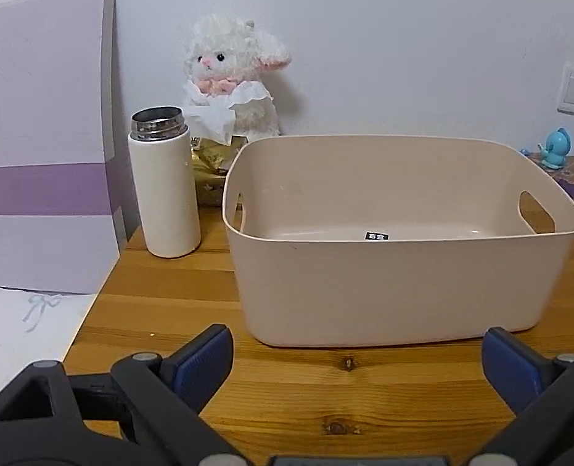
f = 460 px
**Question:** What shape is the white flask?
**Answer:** A tall cylinder

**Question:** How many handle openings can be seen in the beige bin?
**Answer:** There are two handle openings in the bin.

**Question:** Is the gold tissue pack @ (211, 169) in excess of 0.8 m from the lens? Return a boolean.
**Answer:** false

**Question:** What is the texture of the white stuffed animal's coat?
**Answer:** Fluffy

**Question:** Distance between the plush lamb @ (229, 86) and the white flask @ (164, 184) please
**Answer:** 0.240 m

